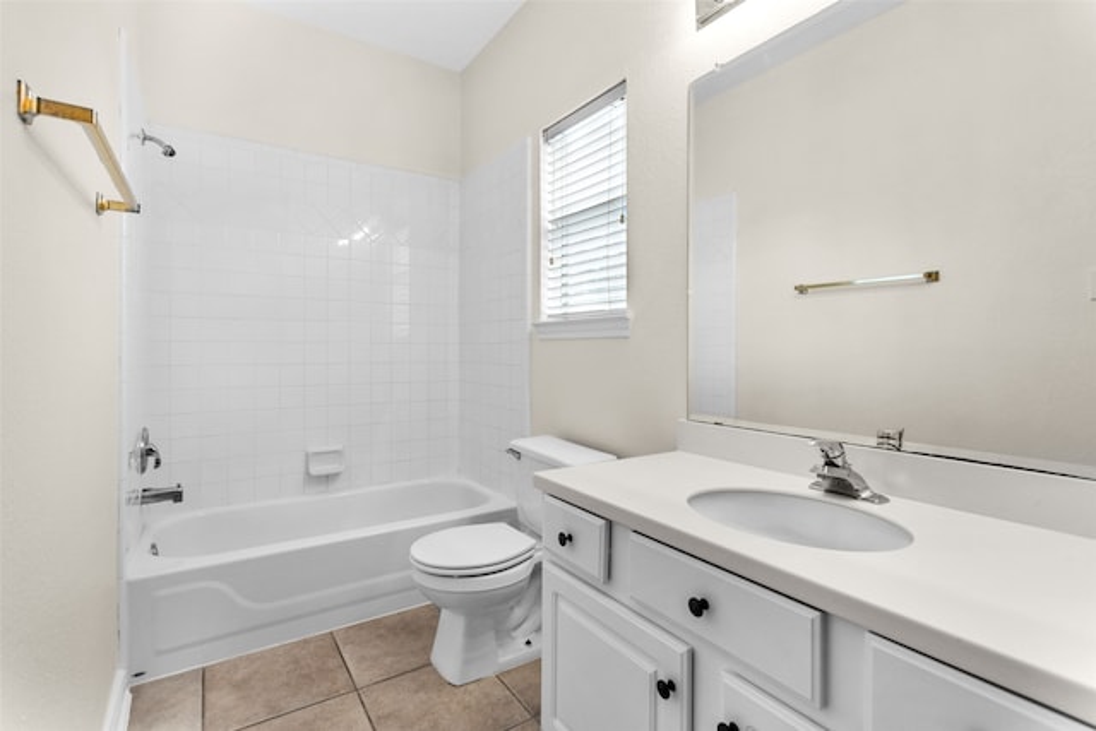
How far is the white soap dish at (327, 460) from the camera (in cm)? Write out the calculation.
Edge pixels: (304, 462), (344, 462)
Actual span ≈ 20.9 cm
Span in the image = 344 - 304 = 40 px
Focal length ≈ 520 px
Depth = focal length · actual span / span in the image = 520 · 20.9 / 40 = 271.7 cm
